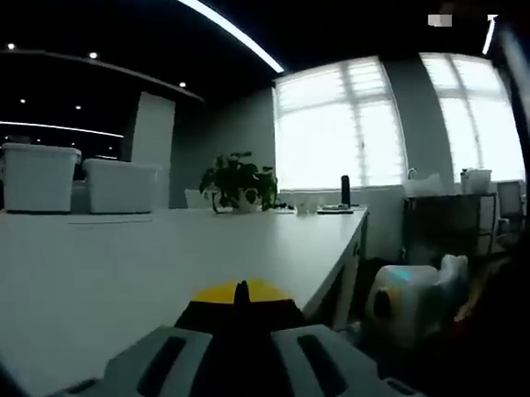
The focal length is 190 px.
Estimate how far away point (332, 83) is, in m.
2.16
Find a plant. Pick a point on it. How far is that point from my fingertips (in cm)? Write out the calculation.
Where the fingertips would meet: at (238, 262), depth ≈ 12.4 cm
Plant: at (232, 177), depth ≈ 94.4 cm
Forward = object depth − fingertip depth = 94.4 − 12.4 = 82.0 cm
Right of the fingertips ≈ -4.2 cm
Down from the fingertips ≈ -10.0 cm
Distance = √(forward² + right² + down²) = √(82.0² + (-4.2)² + (-10.0)²) = 82.7 cm
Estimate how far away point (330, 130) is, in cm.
220.6
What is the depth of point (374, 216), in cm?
175.4
